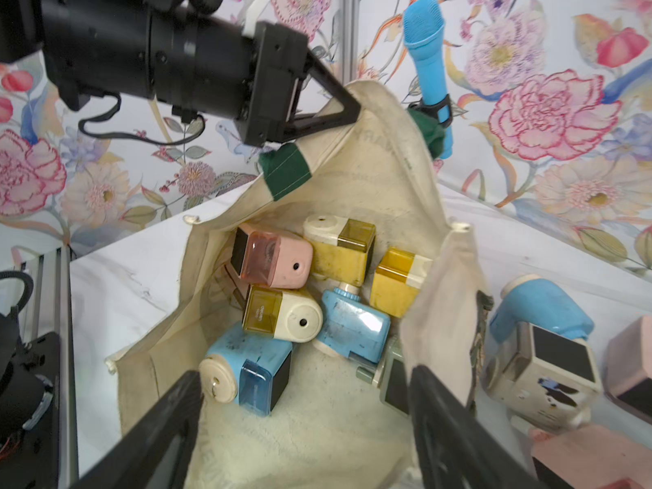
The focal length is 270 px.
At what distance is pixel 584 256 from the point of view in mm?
463

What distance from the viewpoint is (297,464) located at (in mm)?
277

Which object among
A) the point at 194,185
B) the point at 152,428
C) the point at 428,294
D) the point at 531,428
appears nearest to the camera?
the point at 152,428

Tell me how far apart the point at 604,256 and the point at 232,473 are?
0.61 metres

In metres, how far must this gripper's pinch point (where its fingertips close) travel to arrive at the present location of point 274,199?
0.17

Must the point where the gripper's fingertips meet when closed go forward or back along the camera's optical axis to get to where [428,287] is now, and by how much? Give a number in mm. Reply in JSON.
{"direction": "forward", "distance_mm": 77}

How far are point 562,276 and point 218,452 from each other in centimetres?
50.5

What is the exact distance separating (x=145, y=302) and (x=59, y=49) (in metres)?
0.38

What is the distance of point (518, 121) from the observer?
49.1 centimetres

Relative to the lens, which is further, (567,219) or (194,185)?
(194,185)

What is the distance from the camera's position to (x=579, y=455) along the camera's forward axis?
9.14 inches

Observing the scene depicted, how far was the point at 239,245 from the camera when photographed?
1.001 ft

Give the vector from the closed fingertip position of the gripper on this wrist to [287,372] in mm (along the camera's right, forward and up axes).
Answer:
(-37, 215, -87)

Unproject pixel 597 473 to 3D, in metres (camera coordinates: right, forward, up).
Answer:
(0.192, 0.222, -0.152)

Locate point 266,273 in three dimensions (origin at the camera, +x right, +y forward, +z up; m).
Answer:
(-0.068, 0.302, -0.029)

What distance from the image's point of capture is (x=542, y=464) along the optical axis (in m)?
0.23

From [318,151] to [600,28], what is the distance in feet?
1.41

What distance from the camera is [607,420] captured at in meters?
0.31

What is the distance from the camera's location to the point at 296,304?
303 millimetres

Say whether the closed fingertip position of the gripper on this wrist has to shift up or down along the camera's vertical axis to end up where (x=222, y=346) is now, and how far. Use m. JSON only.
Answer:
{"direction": "down", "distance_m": 0.057}

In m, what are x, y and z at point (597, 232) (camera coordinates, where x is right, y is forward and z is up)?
(0.429, 0.480, 0.019)

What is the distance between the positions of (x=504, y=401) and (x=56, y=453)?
0.49 meters

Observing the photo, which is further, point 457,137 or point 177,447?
point 457,137

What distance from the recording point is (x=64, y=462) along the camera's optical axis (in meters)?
0.28

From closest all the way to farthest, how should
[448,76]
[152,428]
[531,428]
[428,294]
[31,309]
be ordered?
[152,428] → [428,294] → [531,428] → [31,309] → [448,76]

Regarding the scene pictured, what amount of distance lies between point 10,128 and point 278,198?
52.3 cm

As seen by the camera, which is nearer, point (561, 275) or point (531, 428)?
point (531, 428)
